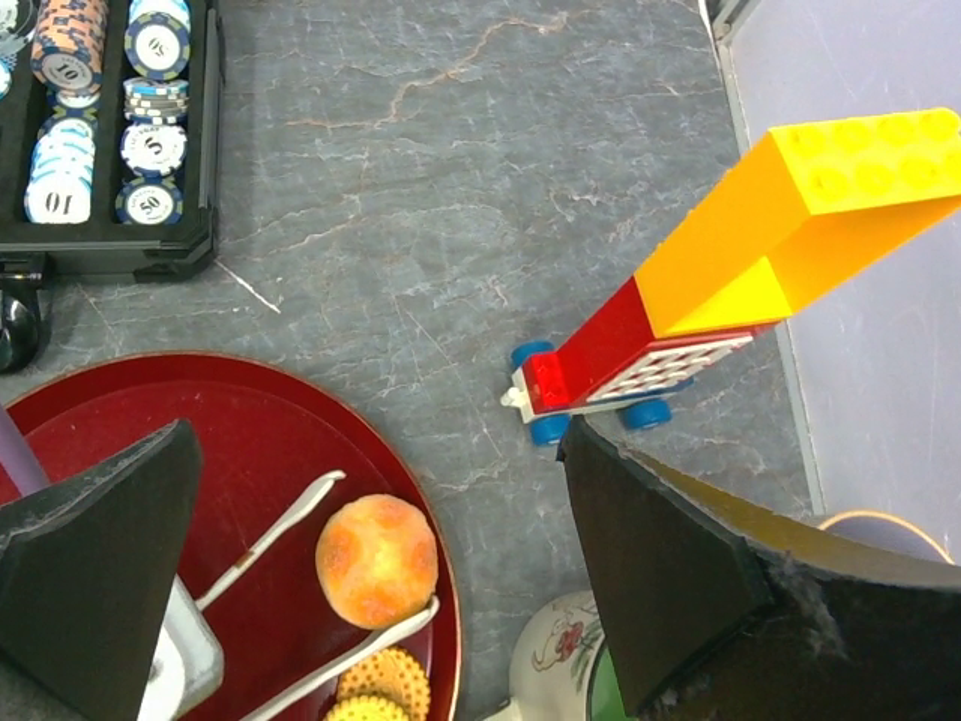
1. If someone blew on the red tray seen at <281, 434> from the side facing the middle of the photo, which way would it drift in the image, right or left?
left
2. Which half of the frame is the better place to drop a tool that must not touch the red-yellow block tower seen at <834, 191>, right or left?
left
